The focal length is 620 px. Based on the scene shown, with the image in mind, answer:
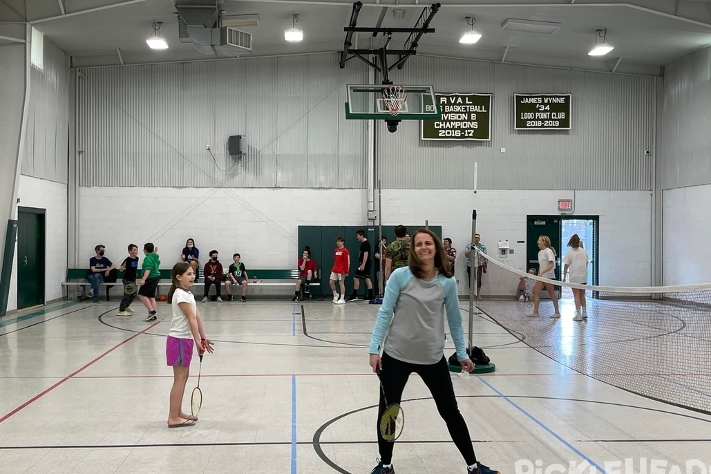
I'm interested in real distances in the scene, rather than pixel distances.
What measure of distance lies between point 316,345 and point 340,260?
7.27 metres

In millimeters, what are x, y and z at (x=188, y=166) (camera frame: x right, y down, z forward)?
(-5324, -2232, 19745)

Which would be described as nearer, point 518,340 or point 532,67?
point 518,340

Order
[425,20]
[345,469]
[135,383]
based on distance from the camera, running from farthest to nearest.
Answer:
[425,20] → [135,383] → [345,469]

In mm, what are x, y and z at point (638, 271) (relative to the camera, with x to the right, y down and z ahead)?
(9306, 1151, 20599)

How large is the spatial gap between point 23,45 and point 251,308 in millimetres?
8731

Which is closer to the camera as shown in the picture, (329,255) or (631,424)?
(631,424)

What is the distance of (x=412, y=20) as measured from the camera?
1731 centimetres

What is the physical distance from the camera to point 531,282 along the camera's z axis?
63.4 ft

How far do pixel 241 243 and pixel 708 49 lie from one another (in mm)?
14844

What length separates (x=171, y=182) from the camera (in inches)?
775

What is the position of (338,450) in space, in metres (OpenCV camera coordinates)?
(-0.15, 1.90, 5.50)

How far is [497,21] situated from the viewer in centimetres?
1706

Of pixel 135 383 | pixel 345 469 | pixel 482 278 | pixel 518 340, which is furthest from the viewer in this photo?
pixel 482 278

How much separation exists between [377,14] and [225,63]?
5.68m

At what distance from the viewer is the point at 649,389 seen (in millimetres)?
7887

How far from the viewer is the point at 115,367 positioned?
9.03m

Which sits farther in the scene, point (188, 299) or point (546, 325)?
point (546, 325)

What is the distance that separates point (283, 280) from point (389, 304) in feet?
50.5

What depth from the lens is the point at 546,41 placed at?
18646 millimetres

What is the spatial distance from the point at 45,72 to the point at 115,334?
8886 mm

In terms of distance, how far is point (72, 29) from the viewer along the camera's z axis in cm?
1650

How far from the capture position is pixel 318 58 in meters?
20.0
